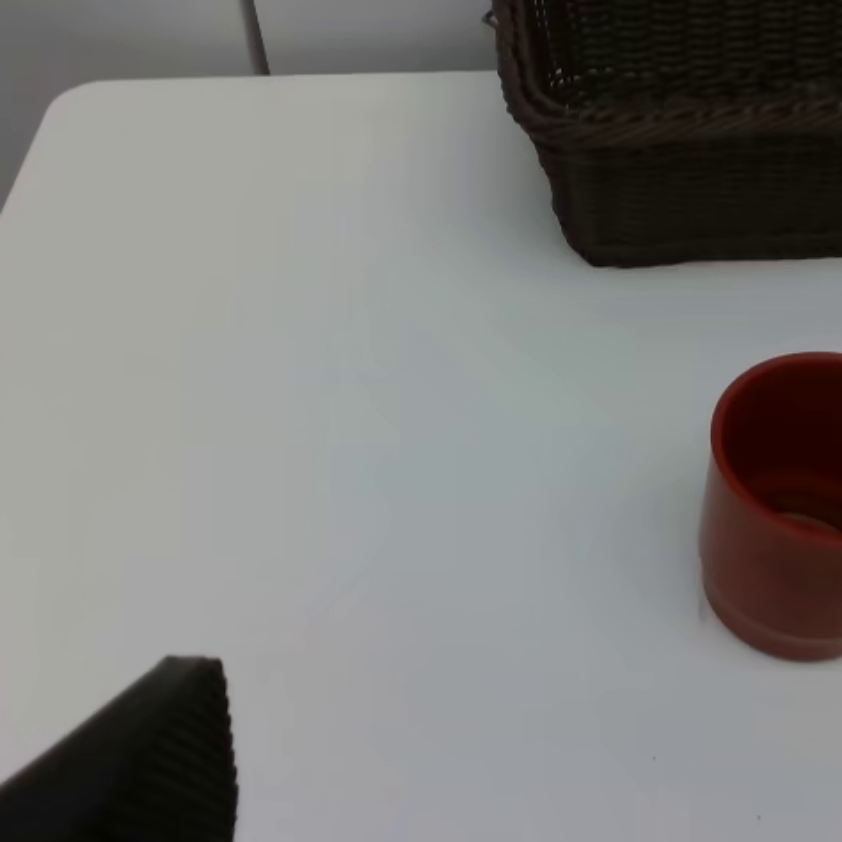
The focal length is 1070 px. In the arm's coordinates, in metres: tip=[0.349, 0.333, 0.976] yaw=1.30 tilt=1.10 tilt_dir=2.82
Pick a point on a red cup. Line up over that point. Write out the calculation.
Red cup: at (835, 494)
Where the gripper would land: below the image
Error right in the image ≈ 0.144 m
Error up in the image ≈ 0.203 m
Image right, in the arm's axes = (cos(yaw), sin(yaw)) = (cos(1.30), sin(1.30)) = (0.267, 0.964)
Image up, in the arm's axes = (-sin(yaw), cos(yaw)) = (-0.964, 0.267)
Move = error right * image right + error up * image up = 0.144 * (0.267, 0.964) + 0.203 * (-0.964, 0.267) = (-0.157, 0.193) m
Target = tip + move = (0.349, 0.333) + (-0.157, 0.193) = (0.192, 0.526) m
Length of the move = sqrt((-0.157)^2 + 0.193^2) = 0.249 m
Lined up before the move (within 0.02 m)? 0.249 >= 0.02, so no
